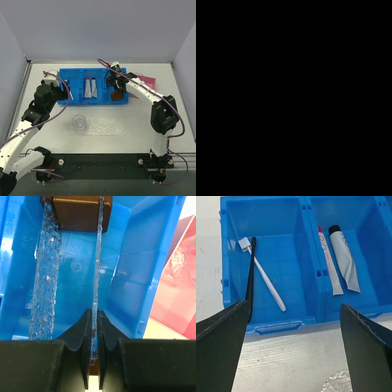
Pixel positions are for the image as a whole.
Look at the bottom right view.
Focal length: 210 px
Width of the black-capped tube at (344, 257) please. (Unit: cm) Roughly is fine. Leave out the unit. 3
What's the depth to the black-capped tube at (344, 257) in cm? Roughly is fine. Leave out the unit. 44
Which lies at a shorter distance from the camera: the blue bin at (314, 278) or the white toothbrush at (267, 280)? blue bin
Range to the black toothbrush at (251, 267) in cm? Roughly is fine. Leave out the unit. 42
